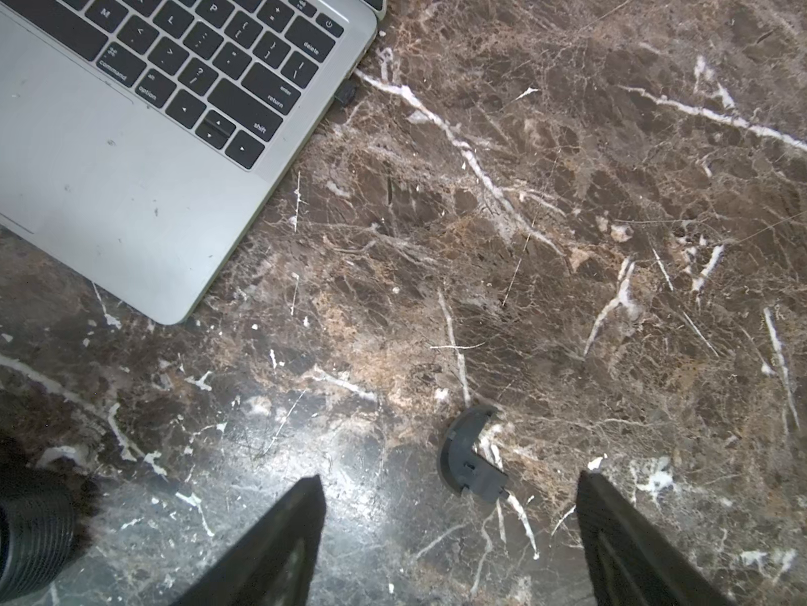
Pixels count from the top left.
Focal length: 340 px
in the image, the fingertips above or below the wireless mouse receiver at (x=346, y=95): below
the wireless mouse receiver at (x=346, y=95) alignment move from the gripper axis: 2.5in left, then 3.9in up
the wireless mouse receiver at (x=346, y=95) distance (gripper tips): 8.2in
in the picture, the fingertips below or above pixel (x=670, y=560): above
